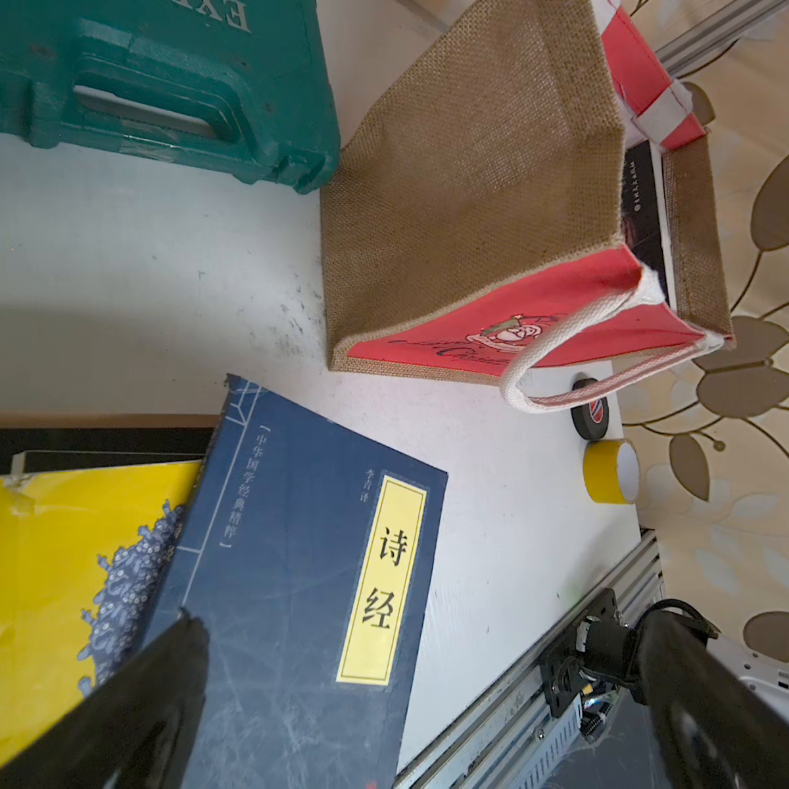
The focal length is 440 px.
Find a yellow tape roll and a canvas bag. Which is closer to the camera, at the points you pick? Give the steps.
Yellow tape roll: at (609, 467), depth ≈ 62.2 cm
Canvas bag: at (482, 275), depth ≈ 27.0 cm
Compare the depths: 27.0 < 62.2
Closer to the camera: canvas bag
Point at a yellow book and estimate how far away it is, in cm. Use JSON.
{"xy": [75, 532], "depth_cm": 14.9}
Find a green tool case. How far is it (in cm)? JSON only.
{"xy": [193, 83], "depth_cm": 27.6}
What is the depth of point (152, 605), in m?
0.162
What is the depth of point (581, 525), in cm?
62.6
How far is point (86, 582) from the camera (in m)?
0.150
